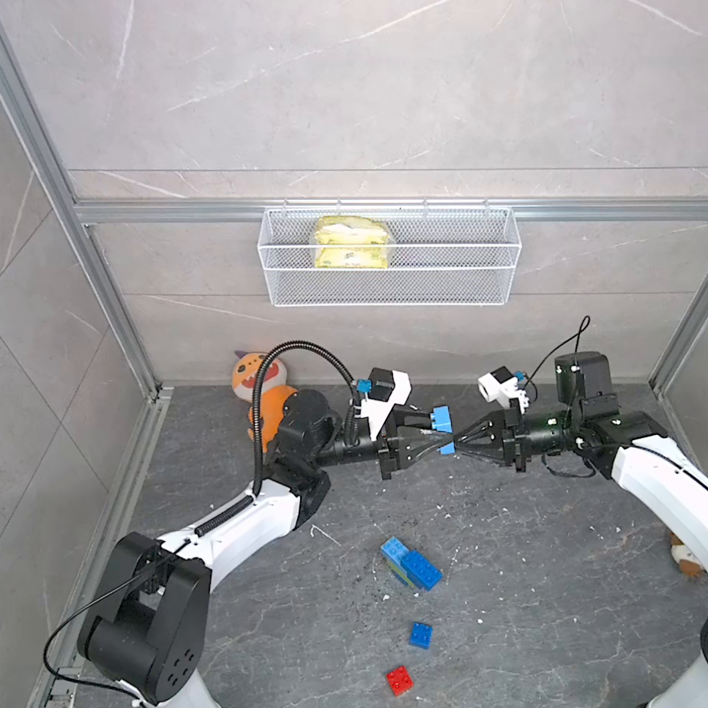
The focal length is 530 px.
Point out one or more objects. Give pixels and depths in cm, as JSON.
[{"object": "red 2x2 lego brick", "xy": [400, 679], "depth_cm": 81.2}, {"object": "blue 2x2 lego brick", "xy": [421, 635], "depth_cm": 85.2}, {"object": "white wire mesh basket", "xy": [338, 258], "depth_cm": 88.3}]
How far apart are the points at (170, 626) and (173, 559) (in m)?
0.061
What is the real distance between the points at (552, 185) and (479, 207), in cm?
13.1
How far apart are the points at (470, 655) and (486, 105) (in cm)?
85.6
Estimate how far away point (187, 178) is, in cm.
90.7
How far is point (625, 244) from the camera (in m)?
1.005
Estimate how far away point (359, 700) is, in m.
0.811
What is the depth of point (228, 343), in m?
1.183
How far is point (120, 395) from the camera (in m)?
1.187
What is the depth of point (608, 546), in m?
0.974
